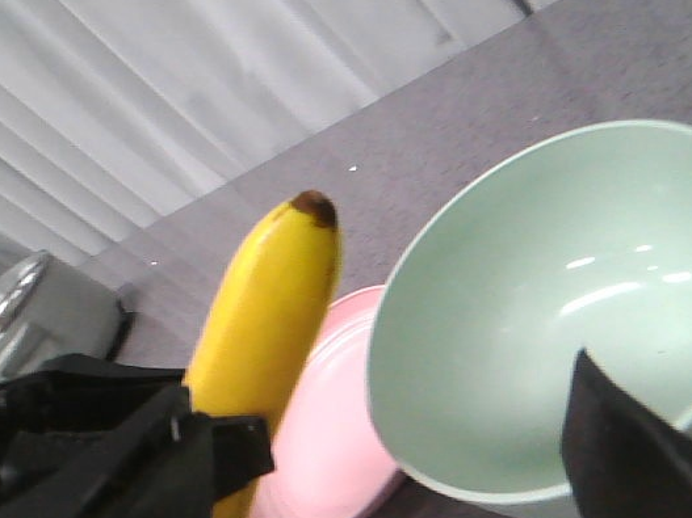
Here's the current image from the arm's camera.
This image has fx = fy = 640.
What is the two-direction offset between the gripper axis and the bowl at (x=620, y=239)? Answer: Right 5.2 inches / down 1.9 inches.
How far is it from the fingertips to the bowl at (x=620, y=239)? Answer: 11.0 inches.
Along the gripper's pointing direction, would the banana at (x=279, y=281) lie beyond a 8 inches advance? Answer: No.
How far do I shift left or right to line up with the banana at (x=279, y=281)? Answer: Left 1.3 inches.
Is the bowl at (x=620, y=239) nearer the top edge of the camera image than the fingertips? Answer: Yes.
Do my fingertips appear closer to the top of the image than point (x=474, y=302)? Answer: No.
